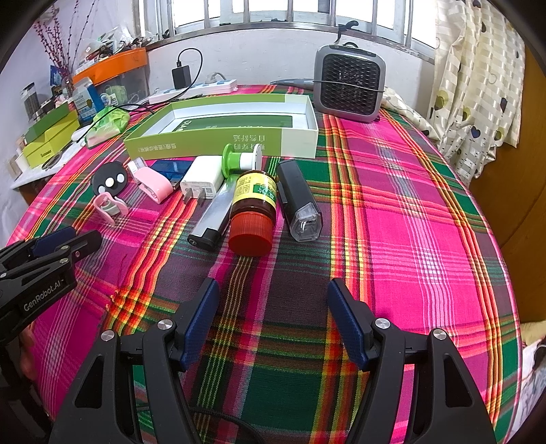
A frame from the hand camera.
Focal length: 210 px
Report the depth value at the green box at 243,116.
a: 160 mm
b: 298 mm
c: 86 mm
Answer: b
Report the depth value at the brown red-capped bottle.
a: 54 mm
b: 126 mm
c: 83 mm
d: 36 mm
Answer: b
Report the depth value at the grey heater.
a: 1801 mm
b: 929 mm
c: 479 mm
d: 247 mm
Answer: d
Any idea how wide the brown red-capped bottle is?
a: 10 mm
b: 29 mm
c: 6 mm
d: 17 mm
Answer: b
